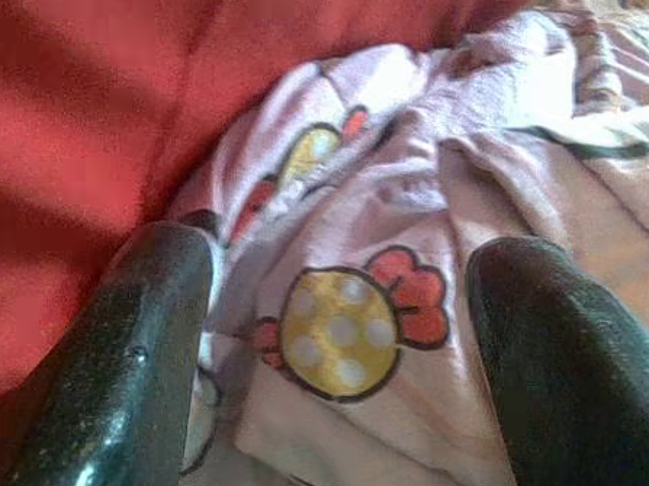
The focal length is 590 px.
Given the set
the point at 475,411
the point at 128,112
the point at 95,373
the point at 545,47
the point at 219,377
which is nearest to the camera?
the point at 95,373

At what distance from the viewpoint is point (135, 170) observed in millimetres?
256

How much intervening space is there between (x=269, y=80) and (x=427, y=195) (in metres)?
0.112

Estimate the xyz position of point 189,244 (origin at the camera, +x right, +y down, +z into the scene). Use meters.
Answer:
(-0.021, 0.000, 0.092)

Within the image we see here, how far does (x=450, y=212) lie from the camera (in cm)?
32.7

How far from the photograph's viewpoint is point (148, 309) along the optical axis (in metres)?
0.070

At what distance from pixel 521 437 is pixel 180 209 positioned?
0.813 ft

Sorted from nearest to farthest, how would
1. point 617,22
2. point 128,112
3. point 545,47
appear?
point 128,112
point 545,47
point 617,22

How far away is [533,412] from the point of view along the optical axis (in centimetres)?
8.1

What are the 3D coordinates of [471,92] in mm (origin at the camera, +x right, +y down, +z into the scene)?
(100, -104, 405)

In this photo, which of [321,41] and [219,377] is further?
[321,41]

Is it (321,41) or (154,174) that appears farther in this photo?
(321,41)

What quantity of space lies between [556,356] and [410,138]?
30.3cm

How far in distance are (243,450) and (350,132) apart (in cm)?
19.3

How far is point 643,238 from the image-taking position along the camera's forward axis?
31.6 cm

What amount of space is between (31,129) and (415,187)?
22.0 cm

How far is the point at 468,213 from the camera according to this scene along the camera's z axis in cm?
32.5

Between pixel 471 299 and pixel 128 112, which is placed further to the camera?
pixel 128 112

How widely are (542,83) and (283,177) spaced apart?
8.62 inches

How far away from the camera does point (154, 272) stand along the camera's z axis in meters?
0.079

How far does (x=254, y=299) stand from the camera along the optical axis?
1.060ft

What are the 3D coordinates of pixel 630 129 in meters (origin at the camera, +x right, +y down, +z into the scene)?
(0.178, -0.066, 0.345)

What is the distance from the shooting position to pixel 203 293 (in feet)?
0.311
